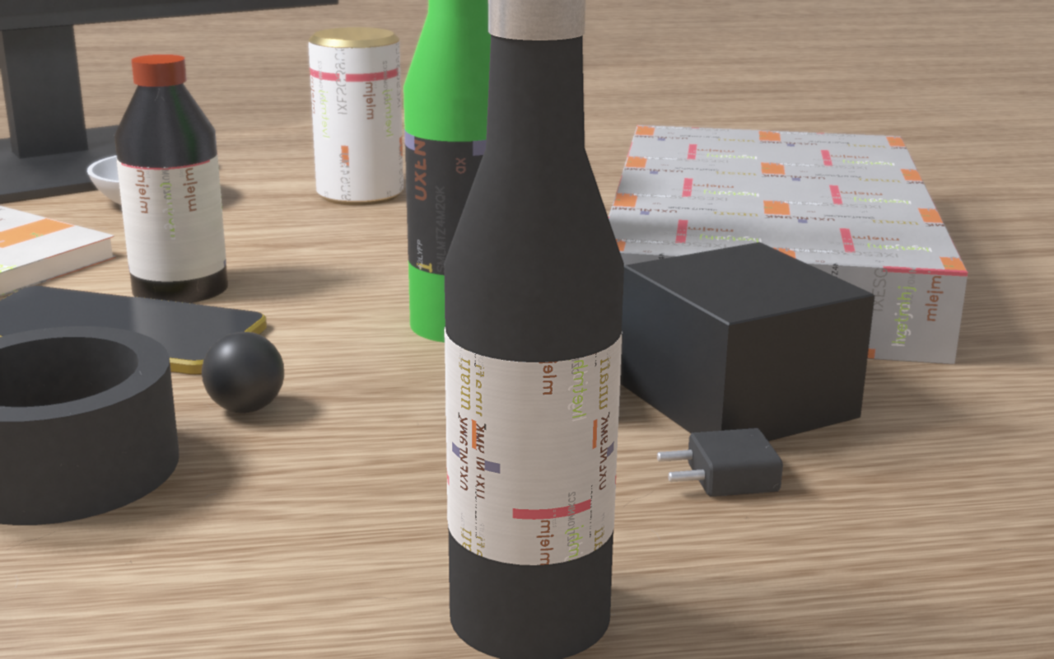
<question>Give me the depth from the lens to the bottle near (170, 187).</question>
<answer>about 75.0 cm</answer>
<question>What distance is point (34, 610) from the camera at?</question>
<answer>about 48.4 cm</answer>
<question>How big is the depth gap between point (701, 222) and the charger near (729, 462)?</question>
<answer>about 19.5 cm</answer>
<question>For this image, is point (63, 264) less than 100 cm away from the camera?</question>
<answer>yes</answer>
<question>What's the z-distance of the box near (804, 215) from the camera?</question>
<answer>about 77.3 cm</answer>
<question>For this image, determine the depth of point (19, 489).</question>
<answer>about 53.4 cm</answer>
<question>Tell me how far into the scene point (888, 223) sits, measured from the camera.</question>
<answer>about 75.9 cm</answer>
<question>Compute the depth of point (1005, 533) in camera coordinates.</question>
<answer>about 54.1 cm</answer>
